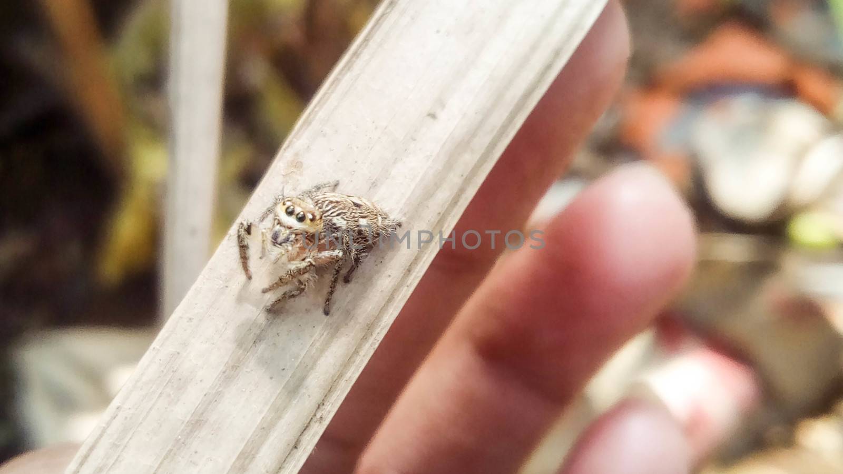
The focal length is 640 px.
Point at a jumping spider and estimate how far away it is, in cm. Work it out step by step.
Position in the image: (316, 237)
Edges: (240, 260), (387, 215)
Apparent size = sqrt((387 - 240)^2 + (260 - 215)^2) = 154 px
Actual size ≈ 1.2 cm
Depth = focal length * actual size / apparent size = 640 * 1.2 / 154 = 5.0 cm
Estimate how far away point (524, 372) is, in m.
0.08
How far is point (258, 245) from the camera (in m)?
0.05
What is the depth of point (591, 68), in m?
0.06
